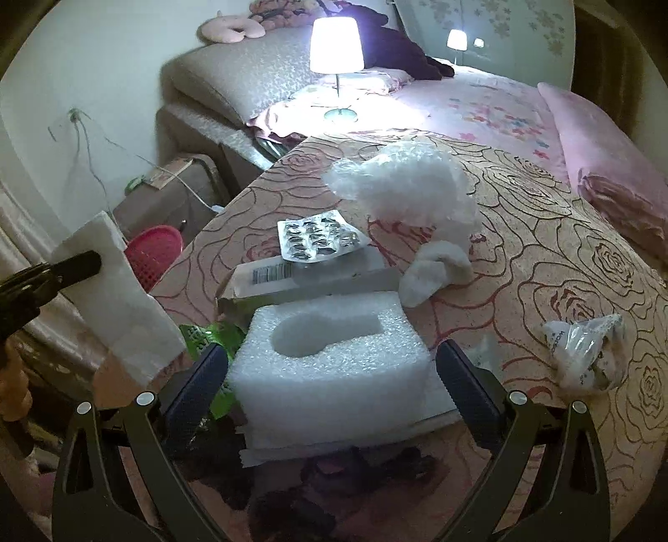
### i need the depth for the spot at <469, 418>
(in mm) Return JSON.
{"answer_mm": 70}

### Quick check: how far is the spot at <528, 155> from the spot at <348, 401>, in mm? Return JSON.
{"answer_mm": 781}

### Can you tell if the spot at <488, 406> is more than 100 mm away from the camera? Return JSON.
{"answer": false}

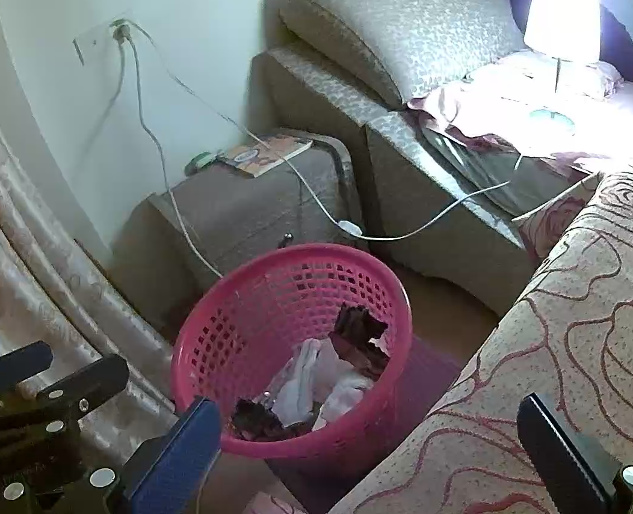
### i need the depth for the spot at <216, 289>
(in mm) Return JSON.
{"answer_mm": 355}

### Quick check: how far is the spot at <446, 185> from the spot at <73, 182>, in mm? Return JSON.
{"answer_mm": 943}

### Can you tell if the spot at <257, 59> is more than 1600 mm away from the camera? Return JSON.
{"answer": false}

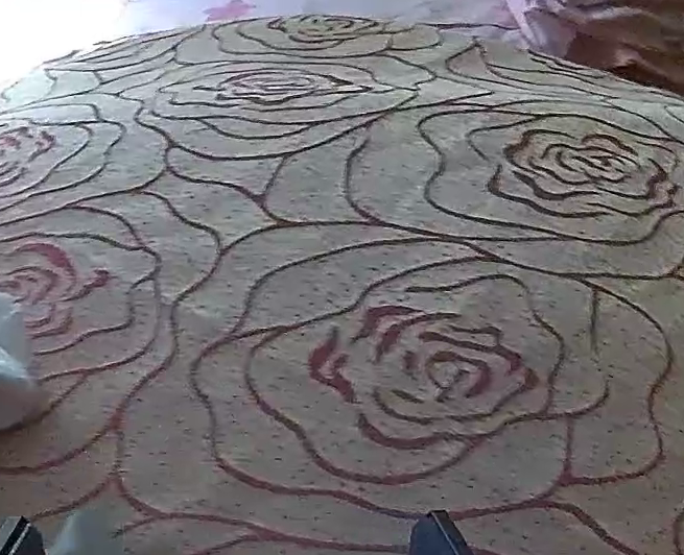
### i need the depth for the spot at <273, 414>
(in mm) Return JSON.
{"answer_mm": 171}

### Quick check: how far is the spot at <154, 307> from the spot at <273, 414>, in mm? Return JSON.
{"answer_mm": 57}

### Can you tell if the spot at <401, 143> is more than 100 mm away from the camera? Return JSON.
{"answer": true}

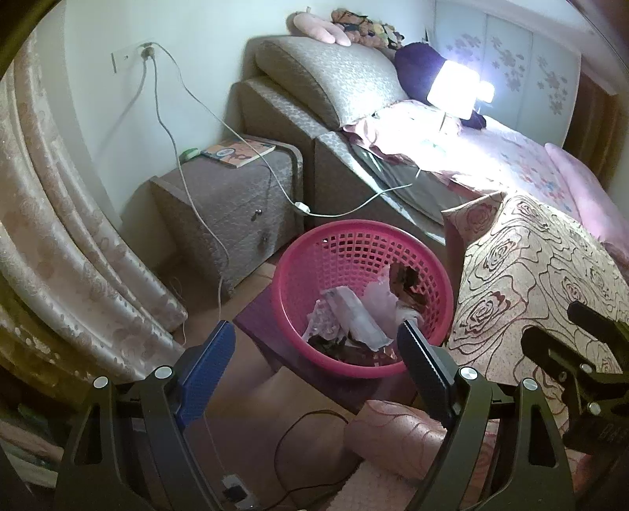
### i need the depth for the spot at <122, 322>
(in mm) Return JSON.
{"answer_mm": 387}

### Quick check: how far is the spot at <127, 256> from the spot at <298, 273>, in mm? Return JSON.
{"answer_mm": 488}

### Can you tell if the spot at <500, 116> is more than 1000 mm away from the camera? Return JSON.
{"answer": true}

